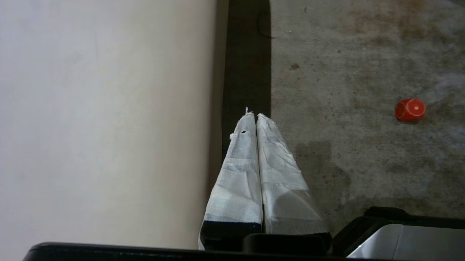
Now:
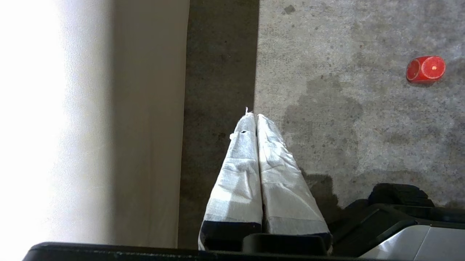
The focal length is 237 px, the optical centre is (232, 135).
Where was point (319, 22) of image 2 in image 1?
[319, 75]
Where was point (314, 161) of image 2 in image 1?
[327, 190]
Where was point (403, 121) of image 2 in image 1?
[400, 153]
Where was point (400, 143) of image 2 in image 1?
[401, 172]
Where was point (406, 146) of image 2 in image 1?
[406, 175]
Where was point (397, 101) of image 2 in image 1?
[392, 136]
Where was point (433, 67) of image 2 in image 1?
[416, 107]
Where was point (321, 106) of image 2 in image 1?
[328, 141]
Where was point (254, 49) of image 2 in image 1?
[268, 96]
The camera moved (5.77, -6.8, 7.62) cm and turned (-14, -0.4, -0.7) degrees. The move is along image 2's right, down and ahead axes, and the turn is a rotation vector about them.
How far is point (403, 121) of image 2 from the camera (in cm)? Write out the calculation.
In image 1: (400, 153)
Lens distortion: small
Without the rotation = (400, 153) rotated by (14, 0.4, 0.7) degrees = (404, 97)
Disparity in y = 97 - 121 = -24 px
Pixels from centre = 97 - 135 = -38 px
Depth = (focal length * move down - pixels from centre * move ahead) / disparity = (237 * (-6.8) - (-38) * 7.62) / (-24) = (-1611.6 - (-289.56)) / (-24) = -1322.04 / (-24) = 55.1 cm
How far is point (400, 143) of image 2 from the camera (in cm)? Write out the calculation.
In image 1: (401, 172)
Lens distortion: small
Without the rotation = (401, 172) rotated by (14, 0.4, 0.7) degrees = (402, 116)
Disparity in y = 116 - 143 = -27 px
Pixels from centre = 116 - 135 = -19 px
Depth = (focal length * move down - pixels from centre * move ahead) / disparity = (237 * (-6.8) - (-19) * 7.62) / (-27) = (-1611.6 - (-144.78)) / (-27) = -1466.82 / (-27) = 54.3 cm
